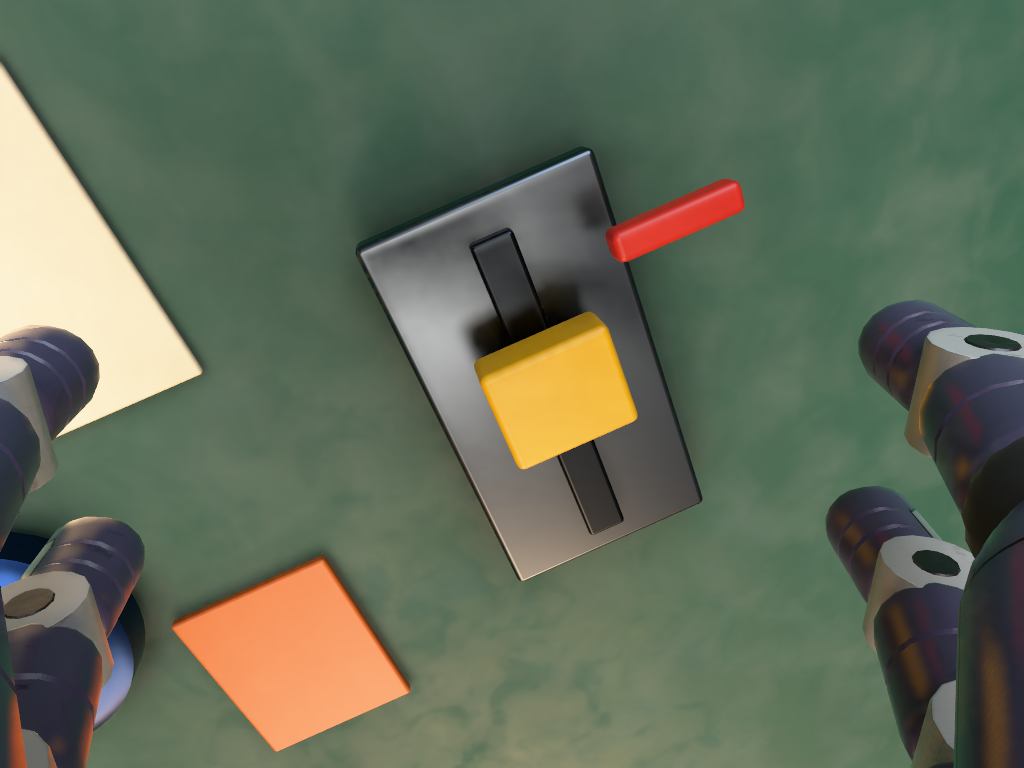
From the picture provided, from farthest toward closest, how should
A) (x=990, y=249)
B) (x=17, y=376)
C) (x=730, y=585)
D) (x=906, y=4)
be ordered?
(x=730, y=585) > (x=990, y=249) > (x=906, y=4) > (x=17, y=376)

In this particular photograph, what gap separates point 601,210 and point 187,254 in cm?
16.4

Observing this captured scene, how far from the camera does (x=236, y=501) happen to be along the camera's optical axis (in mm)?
315

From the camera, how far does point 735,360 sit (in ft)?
1.098

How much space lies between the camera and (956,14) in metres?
0.289

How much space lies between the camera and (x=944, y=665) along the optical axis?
145mm

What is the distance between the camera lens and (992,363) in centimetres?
14.1

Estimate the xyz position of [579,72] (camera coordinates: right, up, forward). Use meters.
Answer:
(0.027, 0.122, 0.270)

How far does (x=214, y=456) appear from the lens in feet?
0.998

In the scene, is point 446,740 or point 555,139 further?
point 446,740

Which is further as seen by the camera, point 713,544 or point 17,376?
point 713,544

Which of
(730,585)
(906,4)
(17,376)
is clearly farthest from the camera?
(730,585)

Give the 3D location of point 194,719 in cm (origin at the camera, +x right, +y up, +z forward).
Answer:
(-16.5, -17.5, 35.8)

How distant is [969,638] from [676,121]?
245 millimetres

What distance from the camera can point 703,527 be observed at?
1.219 ft

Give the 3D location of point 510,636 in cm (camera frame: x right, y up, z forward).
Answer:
(-0.1, -13.8, 37.6)

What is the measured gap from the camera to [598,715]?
1.355 feet

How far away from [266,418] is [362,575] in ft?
0.315

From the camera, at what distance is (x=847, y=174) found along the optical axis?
1.010 ft

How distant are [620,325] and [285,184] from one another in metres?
0.146

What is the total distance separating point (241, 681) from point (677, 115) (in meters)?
0.338

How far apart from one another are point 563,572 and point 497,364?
6.14 inches

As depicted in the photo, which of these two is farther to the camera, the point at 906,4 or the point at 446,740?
the point at 446,740
